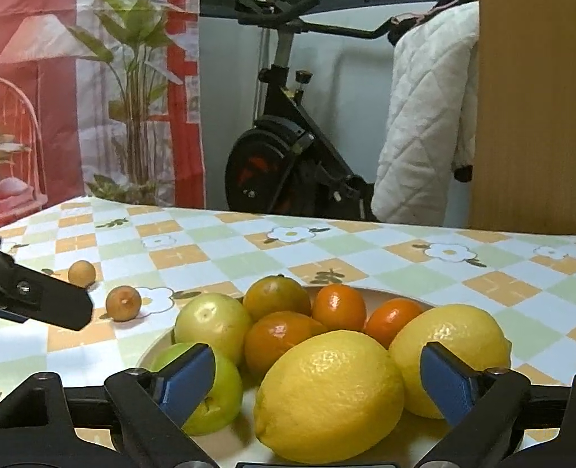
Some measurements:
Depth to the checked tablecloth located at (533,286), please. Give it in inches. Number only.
12.9
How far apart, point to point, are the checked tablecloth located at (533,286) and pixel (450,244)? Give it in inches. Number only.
4.7
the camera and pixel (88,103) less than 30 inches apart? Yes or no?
No
